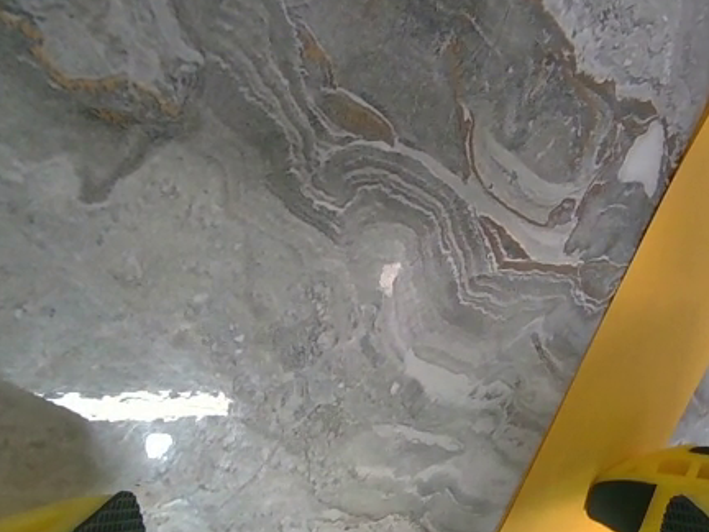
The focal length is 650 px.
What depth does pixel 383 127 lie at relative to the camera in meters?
0.108

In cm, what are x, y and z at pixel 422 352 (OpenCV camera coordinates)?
(1.4, 1.8, 13.5)

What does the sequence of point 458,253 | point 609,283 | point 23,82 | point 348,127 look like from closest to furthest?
point 23,82 → point 348,127 → point 458,253 → point 609,283

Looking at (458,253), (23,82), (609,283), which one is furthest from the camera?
(609,283)

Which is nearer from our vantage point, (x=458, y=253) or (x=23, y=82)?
(x=23, y=82)

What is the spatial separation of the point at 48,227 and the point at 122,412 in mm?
31

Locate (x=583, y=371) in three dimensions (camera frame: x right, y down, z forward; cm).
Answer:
(6.6, 3.1, 18.2)

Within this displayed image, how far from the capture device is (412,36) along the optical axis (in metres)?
0.105

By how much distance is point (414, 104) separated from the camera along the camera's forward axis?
110mm

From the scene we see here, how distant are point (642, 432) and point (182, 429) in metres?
0.185

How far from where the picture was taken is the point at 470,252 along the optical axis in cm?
13.3

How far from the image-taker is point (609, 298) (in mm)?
177

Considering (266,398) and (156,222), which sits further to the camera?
(266,398)

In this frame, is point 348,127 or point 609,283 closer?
point 348,127

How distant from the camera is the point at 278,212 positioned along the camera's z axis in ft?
0.332

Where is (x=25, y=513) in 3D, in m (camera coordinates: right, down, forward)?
(-0.043, 0.032, 0.084)

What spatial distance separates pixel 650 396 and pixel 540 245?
10.8 cm

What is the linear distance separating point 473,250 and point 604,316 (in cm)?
6.7

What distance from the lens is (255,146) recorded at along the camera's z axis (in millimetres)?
95

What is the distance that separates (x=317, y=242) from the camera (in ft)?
0.355

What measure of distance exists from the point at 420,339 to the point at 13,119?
0.275 ft

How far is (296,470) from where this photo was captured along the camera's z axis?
124 millimetres
